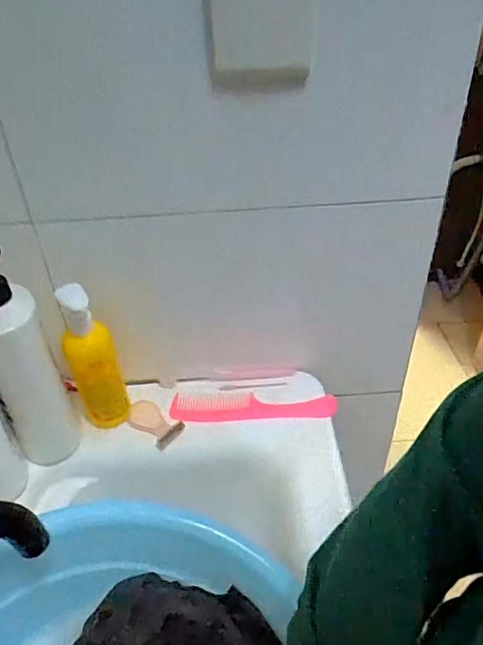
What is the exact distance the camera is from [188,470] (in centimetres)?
58.8

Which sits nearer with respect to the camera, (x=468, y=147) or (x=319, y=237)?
(x=468, y=147)

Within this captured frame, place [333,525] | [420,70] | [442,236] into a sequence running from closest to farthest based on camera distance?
[420,70]
[333,525]
[442,236]

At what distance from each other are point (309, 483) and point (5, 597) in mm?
315

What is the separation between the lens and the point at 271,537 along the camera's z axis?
523 mm

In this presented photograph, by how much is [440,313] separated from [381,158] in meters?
0.289

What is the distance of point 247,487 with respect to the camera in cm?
57.2

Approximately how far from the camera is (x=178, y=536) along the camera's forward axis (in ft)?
1.478

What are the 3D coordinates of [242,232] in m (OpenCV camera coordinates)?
(0.001, -0.107, 0.593)

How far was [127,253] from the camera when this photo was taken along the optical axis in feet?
2.011

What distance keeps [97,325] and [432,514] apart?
0.404 m

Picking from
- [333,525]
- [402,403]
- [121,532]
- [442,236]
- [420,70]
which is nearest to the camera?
[420,70]

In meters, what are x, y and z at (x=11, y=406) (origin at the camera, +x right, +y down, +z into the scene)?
(-0.251, 0.091, 0.540)

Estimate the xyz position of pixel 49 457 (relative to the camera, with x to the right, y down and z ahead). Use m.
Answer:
(-0.229, 0.162, 0.593)

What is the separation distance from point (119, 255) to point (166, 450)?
0.246m

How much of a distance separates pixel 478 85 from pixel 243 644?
0.528 m

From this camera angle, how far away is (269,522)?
0.537m

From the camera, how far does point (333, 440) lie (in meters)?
0.592

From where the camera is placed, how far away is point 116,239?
1.938 ft

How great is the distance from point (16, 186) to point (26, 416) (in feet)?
0.822

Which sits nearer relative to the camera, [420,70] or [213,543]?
[420,70]

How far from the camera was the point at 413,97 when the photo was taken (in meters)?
0.398

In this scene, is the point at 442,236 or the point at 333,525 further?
the point at 442,236
